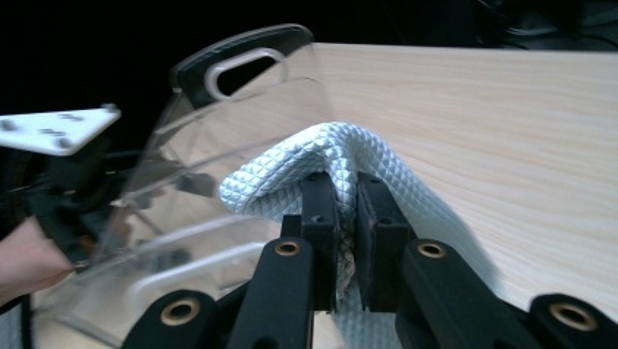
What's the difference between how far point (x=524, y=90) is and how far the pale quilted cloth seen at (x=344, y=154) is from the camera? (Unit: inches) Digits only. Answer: 10.0
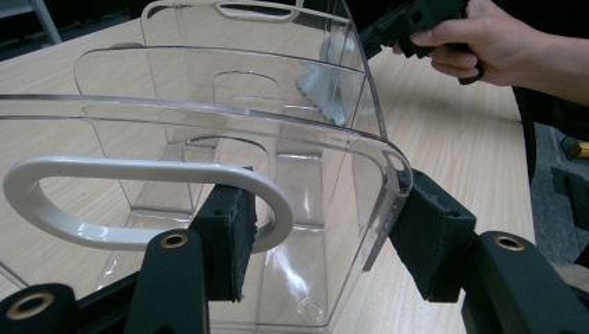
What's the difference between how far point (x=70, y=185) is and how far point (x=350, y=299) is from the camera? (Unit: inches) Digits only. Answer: 2.0
